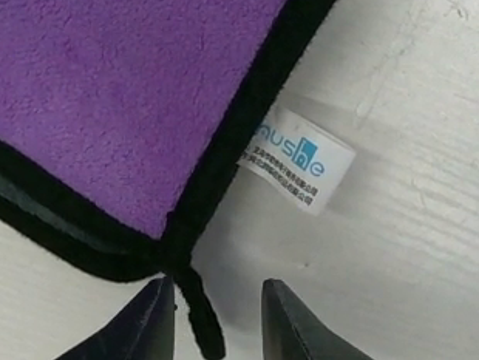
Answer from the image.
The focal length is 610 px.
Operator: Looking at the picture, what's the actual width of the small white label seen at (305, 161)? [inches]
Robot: Close to 1.1 in.
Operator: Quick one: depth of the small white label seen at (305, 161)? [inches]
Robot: Somewhere near 6.9 in.
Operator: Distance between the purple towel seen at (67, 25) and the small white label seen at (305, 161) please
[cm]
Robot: My estimate is 7.6 cm.
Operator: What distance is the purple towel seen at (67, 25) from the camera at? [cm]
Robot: I'd say 16.5 cm.
